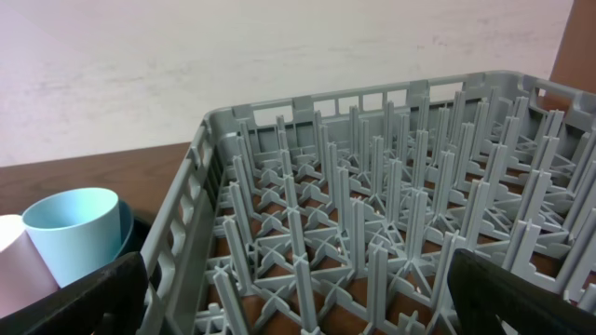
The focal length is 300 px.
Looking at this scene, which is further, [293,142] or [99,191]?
[293,142]

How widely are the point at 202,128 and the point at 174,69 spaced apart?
21.5 cm

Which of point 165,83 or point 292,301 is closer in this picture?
point 292,301

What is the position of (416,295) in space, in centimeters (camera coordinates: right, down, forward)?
(10.2, 10.9, 25.3)

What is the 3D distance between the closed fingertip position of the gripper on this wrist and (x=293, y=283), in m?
0.194

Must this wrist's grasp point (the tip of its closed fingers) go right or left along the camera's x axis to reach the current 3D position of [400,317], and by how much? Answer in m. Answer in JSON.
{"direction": "right", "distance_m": 0.082}

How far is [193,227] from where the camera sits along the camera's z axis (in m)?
0.297

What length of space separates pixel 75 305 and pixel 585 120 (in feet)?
1.660

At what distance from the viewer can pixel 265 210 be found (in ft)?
1.283

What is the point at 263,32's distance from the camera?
0.527 meters

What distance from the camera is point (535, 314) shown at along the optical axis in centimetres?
6.2

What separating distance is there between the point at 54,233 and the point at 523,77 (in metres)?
0.614

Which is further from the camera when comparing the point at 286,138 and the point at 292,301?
the point at 286,138

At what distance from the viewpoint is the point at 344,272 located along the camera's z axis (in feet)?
0.917

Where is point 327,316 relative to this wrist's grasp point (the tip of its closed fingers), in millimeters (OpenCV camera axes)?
(27, 93, 160)

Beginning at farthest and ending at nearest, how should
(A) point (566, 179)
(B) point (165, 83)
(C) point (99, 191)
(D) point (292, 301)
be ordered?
(B) point (165, 83)
(A) point (566, 179)
(C) point (99, 191)
(D) point (292, 301)

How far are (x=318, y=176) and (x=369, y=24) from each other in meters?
0.298

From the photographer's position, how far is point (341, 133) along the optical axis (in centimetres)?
47.8

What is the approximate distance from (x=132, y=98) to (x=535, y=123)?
677 mm

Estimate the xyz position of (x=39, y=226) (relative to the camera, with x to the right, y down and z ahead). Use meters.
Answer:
(-0.238, 0.056, 0.278)

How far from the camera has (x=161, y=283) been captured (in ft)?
0.756

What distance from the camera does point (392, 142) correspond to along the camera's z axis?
0.467 meters

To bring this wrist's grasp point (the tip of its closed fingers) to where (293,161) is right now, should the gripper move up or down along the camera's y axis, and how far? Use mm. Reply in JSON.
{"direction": "up", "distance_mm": 42}

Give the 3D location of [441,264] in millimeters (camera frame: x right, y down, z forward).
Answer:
(114, 76, 233)

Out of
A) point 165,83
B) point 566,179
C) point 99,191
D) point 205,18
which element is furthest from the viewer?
point 165,83

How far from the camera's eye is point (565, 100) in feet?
1.316

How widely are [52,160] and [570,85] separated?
103.5cm
